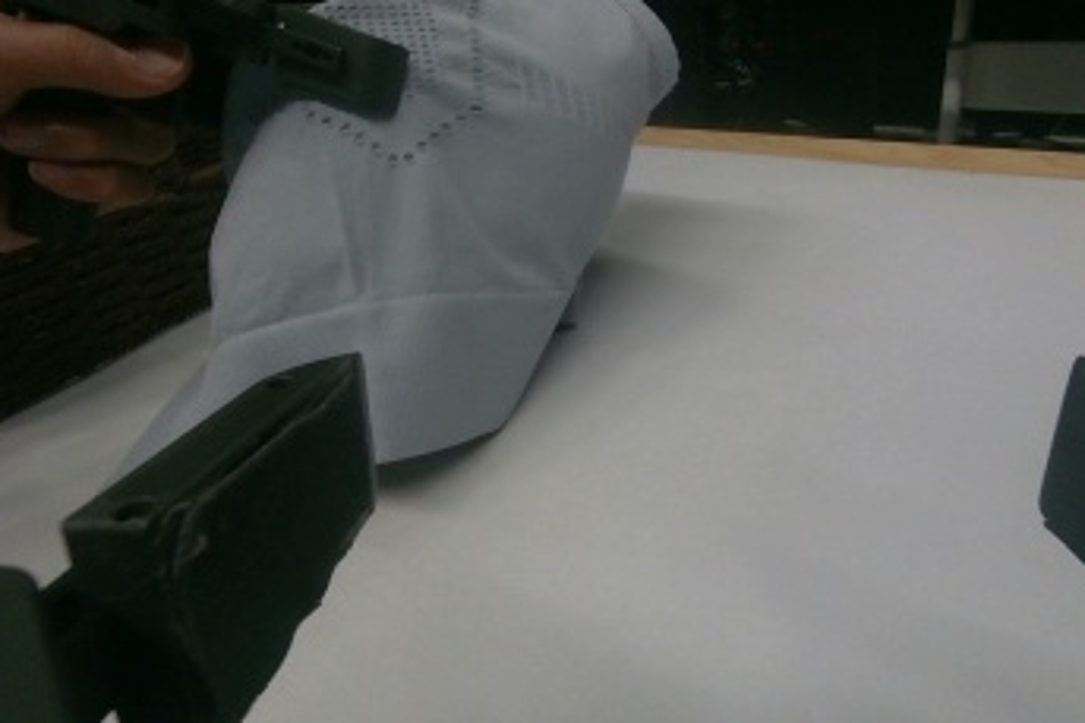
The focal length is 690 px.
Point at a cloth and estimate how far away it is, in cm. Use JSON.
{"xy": [411, 225], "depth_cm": 24.3}
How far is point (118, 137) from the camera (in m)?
0.245
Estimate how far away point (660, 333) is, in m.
0.316
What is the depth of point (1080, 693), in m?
0.165
